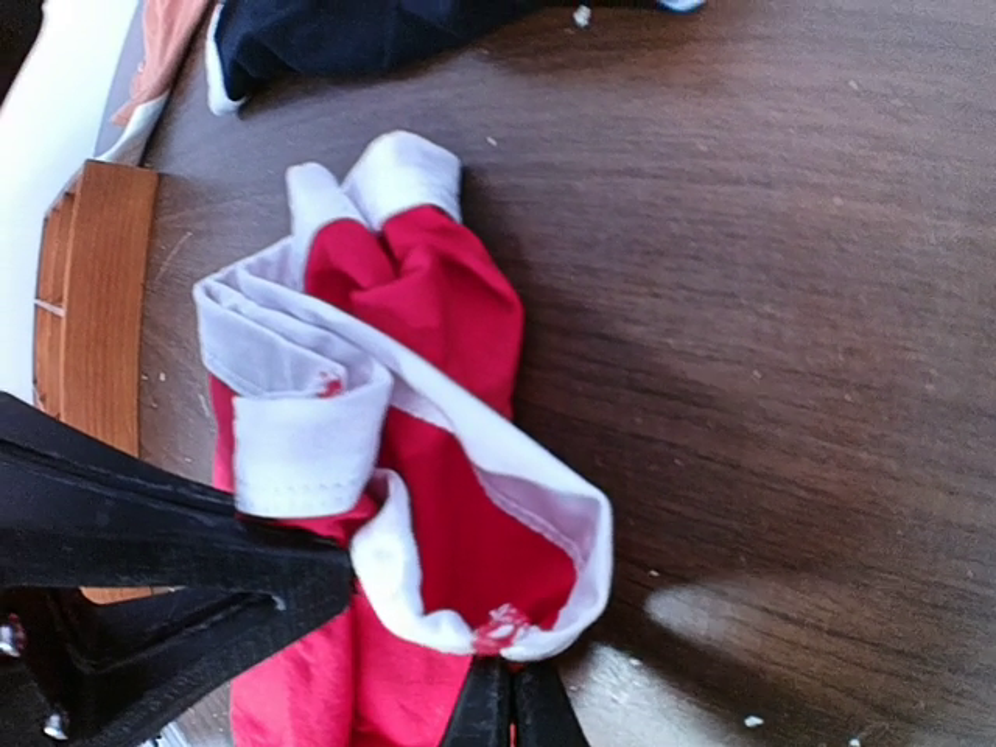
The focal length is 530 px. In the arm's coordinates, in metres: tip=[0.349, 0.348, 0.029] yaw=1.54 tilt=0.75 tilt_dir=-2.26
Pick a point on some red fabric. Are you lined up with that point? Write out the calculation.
Red fabric: pixel (350, 685)
Where the gripper would land if lowered vertically: (556, 624)
Offset right in the picture ≈ -0.050 m
Offset up in the picture ≈ -0.028 m
Picture right, in the arm's axes = (cos(yaw), sin(yaw)) = (cos(1.54), sin(1.54)) = (0.031, 1.000)
Picture up, in the arm's axes = (-sin(yaw), cos(yaw)) = (-1.000, 0.031)
Move = offset right * picture right + offset up * picture up = -0.050 * (0.031, 1.000) + (-0.028) * (-1.000, 0.031) = (0.026, -0.051) m
Target = tip + move = (0.349, 0.348) + (0.026, -0.051) = (0.375, 0.297) m
Distance to move = sqrt(0.026^2 + (-0.051)^2) = 0.057 m
Lined up (within 0.02 m)? 0.057 >= 0.02, so no
